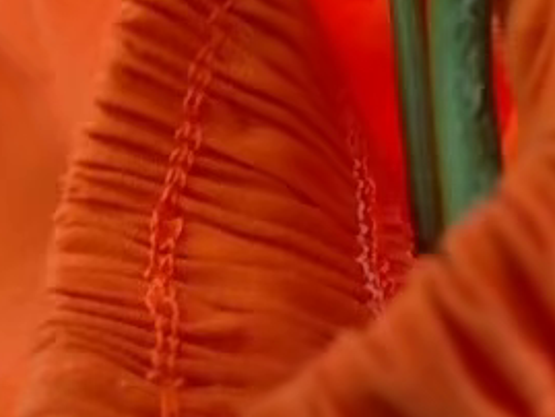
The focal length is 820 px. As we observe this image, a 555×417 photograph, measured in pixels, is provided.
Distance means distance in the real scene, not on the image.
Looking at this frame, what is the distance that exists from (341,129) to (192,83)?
2.8cm

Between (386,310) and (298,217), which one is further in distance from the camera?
(298,217)

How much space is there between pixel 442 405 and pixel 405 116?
59 mm

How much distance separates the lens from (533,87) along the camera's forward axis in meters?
0.10

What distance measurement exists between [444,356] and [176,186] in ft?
0.24

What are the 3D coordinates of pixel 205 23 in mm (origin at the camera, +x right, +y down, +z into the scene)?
(-12, -33, 153)

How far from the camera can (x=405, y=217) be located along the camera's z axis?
15.1cm

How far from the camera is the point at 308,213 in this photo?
0.15 metres

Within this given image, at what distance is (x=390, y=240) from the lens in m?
0.15

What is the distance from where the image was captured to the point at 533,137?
0.09 meters

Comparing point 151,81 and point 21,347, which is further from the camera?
point 21,347

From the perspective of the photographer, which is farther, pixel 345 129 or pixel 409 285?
pixel 345 129

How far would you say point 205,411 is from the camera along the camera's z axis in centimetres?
12.0

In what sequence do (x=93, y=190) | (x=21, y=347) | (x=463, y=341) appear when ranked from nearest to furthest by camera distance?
1. (x=463, y=341)
2. (x=93, y=190)
3. (x=21, y=347)

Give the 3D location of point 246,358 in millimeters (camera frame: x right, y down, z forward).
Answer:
(-5, 24, 128)

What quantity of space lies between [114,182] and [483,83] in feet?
0.21

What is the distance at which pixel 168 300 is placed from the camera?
0.13m

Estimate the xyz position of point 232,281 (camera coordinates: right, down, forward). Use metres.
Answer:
(-0.007, 0.012, 0.136)

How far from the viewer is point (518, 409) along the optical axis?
0.270 ft

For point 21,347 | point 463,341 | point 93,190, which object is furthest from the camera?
point 21,347

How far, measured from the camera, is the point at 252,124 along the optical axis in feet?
0.49

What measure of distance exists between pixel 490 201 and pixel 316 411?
0.03 metres
